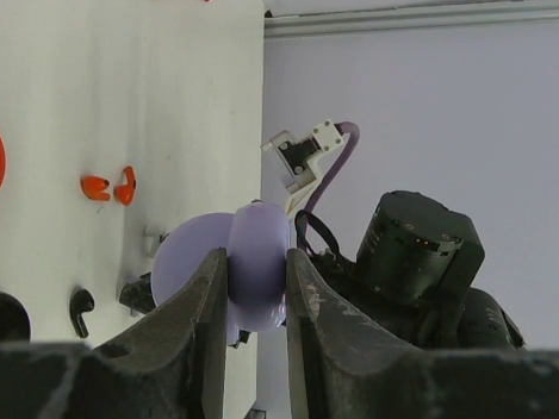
[request] Along the optical axis, what's the offset from the spot at (173, 44) to the spot at (272, 19)? (in millimetres) Tell me briefly.
[reply] Roughly 432 mm.
[request] distance from camera to the spot at (219, 295)? (in millimetres) Tell me briefly.
[reply] It's 103 mm away.
[request] So how far away from us is the spot at (423, 219) in this picture? (in millimetres) Tell me briefly.
[reply] It's roughly 289 mm from the lens.
[request] Tell me the distance between the camera and the spot at (134, 170). (in millimetres) Tell me briefly.
[reply] Depth: 368 mm.
[request] the depth at the spot at (373, 17)? (in millimetres) Tell me briefly.
[reply] Estimated at 842 mm.
